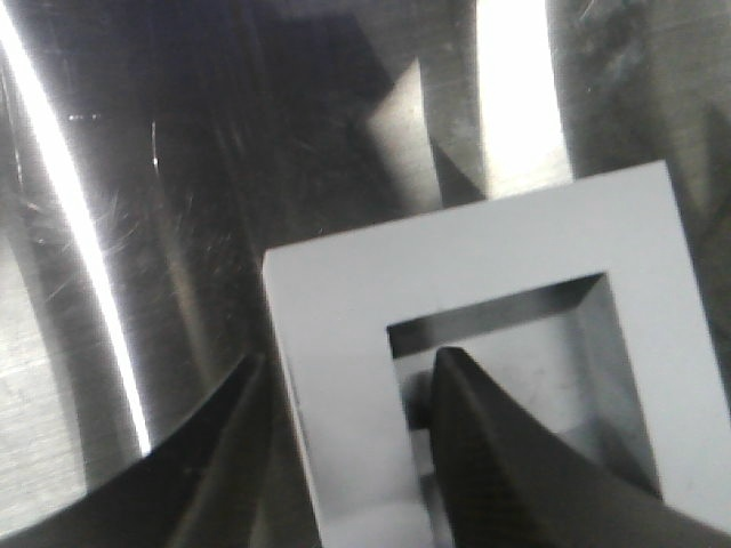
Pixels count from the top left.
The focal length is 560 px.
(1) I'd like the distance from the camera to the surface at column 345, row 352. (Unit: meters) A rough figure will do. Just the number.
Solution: 0.11
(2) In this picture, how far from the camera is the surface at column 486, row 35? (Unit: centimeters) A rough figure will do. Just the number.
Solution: 20
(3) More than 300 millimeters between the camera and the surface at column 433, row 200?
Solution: no
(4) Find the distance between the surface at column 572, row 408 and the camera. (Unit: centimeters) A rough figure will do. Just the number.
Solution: 13
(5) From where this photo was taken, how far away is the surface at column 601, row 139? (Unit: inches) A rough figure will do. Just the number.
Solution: 8
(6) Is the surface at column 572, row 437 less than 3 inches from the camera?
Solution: no
